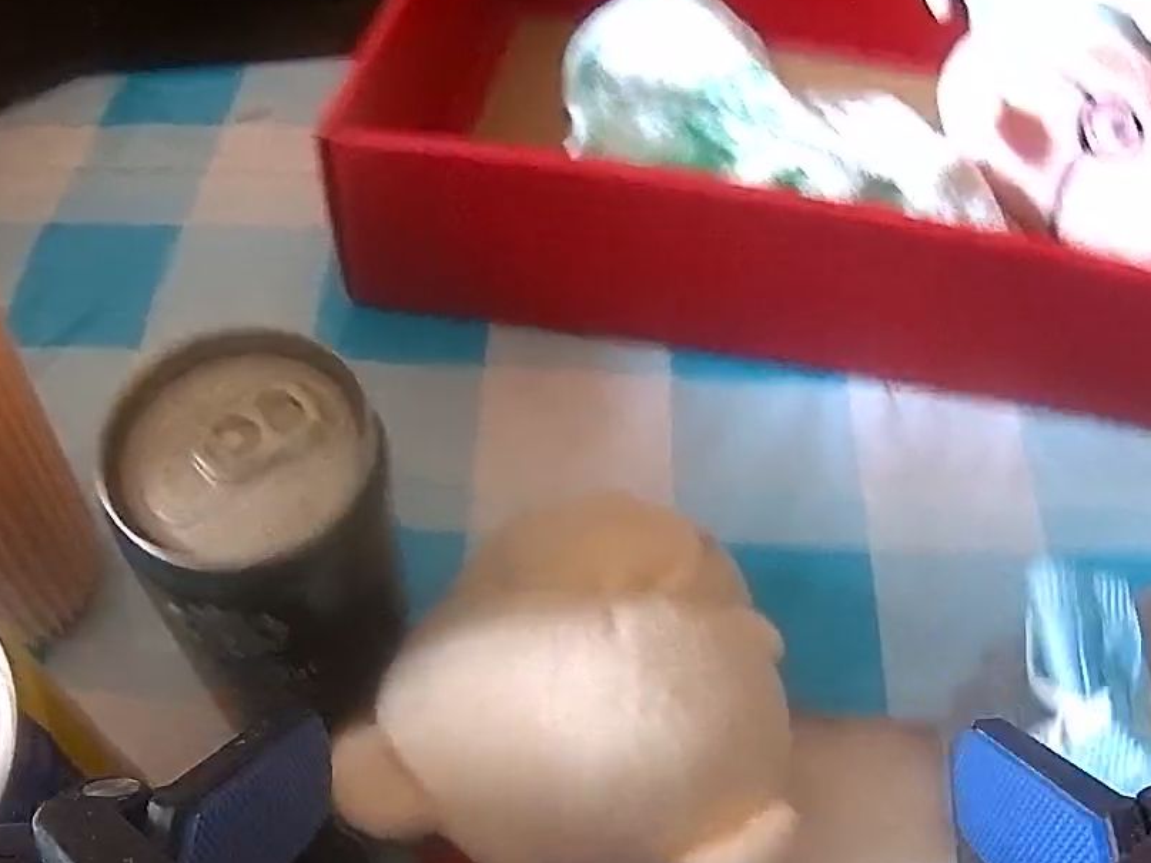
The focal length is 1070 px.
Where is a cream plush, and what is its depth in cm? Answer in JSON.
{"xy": [584, 716], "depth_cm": 19.2}
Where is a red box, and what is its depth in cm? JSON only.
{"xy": [457, 201], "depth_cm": 28.4}
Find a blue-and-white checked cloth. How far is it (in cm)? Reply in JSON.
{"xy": [133, 214], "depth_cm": 33.8}
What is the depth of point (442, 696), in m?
0.199
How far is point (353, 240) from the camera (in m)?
0.301
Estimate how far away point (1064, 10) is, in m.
0.313
